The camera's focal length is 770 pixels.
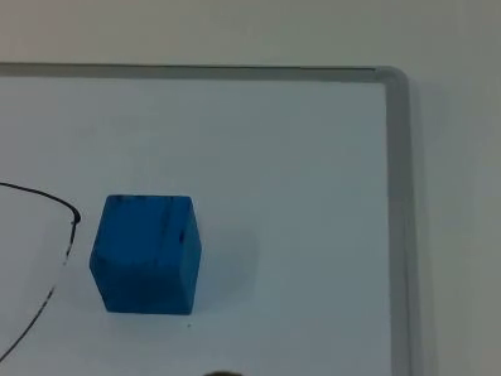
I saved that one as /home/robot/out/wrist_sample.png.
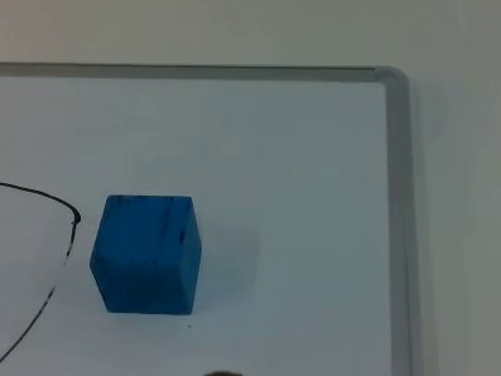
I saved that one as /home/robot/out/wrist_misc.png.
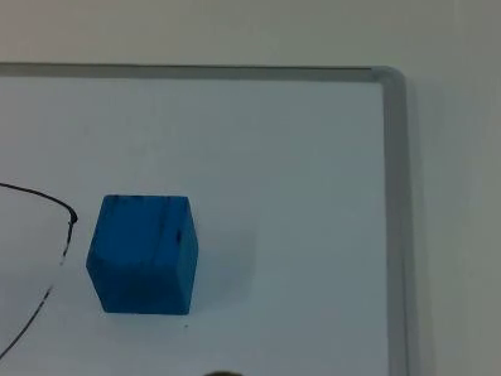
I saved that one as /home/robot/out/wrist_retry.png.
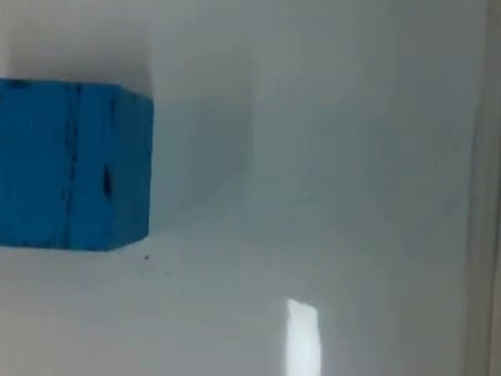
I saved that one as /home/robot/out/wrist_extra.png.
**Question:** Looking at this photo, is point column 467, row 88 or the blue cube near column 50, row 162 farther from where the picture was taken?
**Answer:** Point column 467, row 88.

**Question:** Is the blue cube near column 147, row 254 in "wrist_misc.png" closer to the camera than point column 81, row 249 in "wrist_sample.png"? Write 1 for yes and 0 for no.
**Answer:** 1

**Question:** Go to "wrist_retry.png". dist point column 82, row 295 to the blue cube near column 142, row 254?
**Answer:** 0.070 m.

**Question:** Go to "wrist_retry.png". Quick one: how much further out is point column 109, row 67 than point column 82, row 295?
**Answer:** 0.144 m.

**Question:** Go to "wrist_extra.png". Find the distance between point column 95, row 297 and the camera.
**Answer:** 0.283 m.

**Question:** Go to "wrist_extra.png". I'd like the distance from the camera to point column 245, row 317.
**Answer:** 0.277 m.

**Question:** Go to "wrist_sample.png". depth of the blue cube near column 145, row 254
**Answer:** 0.414 m.

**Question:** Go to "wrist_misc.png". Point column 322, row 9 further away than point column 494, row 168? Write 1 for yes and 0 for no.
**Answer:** 1

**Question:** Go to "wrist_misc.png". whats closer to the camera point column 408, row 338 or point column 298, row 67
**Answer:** Point column 408, row 338.

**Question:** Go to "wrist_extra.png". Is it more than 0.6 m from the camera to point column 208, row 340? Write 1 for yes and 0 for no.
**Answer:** 0

